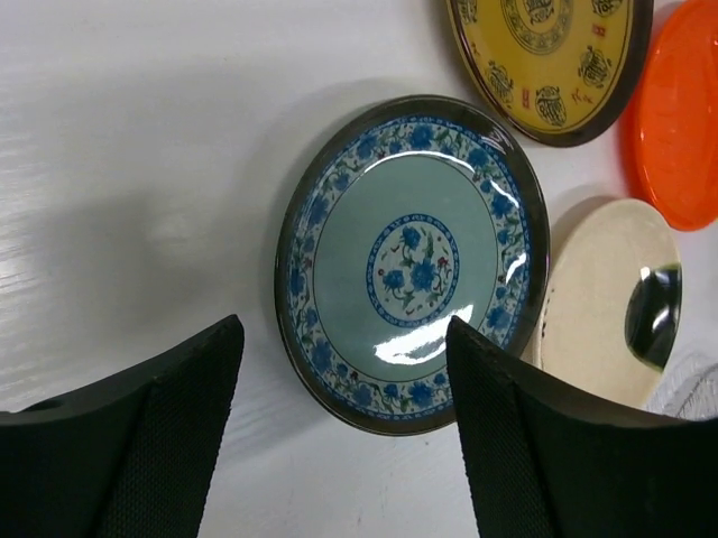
Which object lies further away from the lens, the spot at pixel (x=8, y=118) or the spot at pixel (x=301, y=256)?
Answer:
spot at pixel (x=301, y=256)
closer one? the spot at pixel (x=495, y=379) / the spot at pixel (x=66, y=206)
Answer:
spot at pixel (x=495, y=379)
Report the point-to-point distance between the spot at pixel (x=640, y=469) and the spot at pixel (x=237, y=182). Answer in inches.
Answer:
5.9
